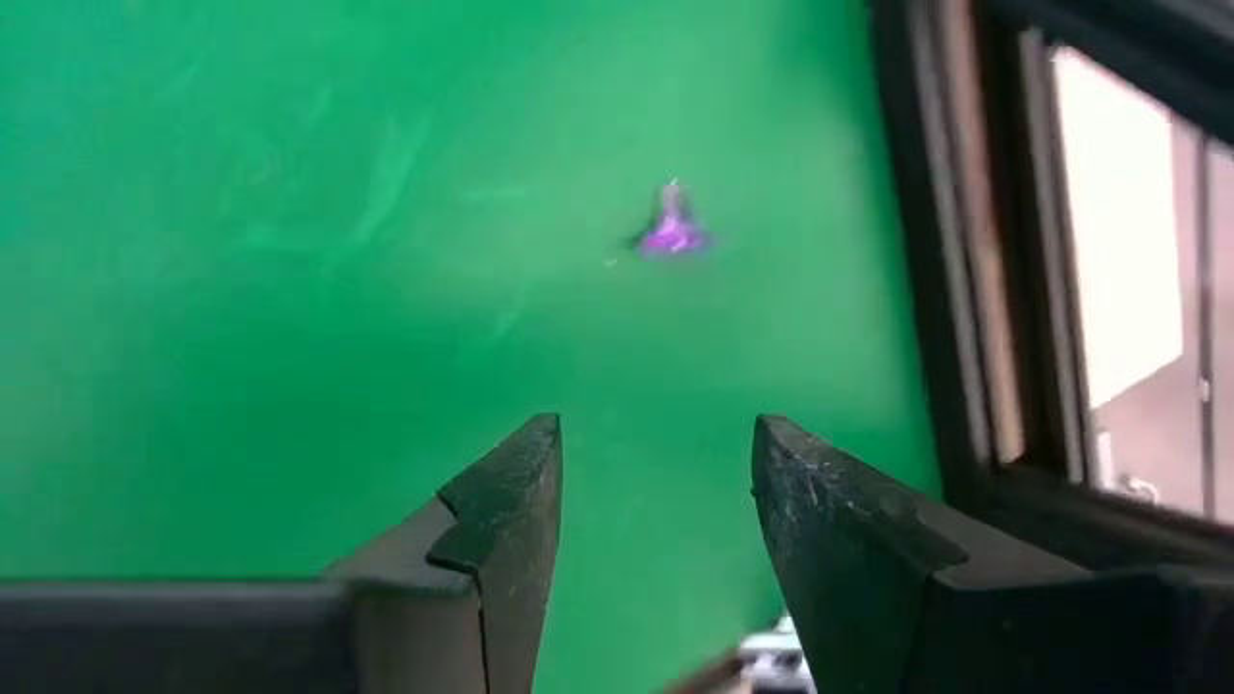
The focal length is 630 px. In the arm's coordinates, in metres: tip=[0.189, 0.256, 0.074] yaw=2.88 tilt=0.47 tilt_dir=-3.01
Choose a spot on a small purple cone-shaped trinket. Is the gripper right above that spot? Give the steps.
Small purple cone-shaped trinket: at (675, 238)
Going straight down, the gripper lands at: (533, 364)
Offset right in the image: about 0.046 m
Offset up in the image: about 0.035 m
Image right, in the arm's axes = (cos(yaw), sin(yaw)) = (cos(2.88), sin(2.88)) = (-0.966, 0.259)
Image up, in the arm's axes = (-sin(yaw), cos(yaw)) = (-0.259, -0.966)
Move = offset right * image right + offset up * image up = 0.046 * (-0.966, 0.259) + 0.035 * (-0.259, -0.966) = (-0.054, -0.022) m
New position = tip + move = (0.189, 0.256) + (-0.054, -0.022) = (0.135, 0.234) m
Length of the move = sqrt((-0.054)^2 + (-0.022)^2) = 0.058 m
Lined up (within 0.02 m)? 0.058 >= 0.02, so no
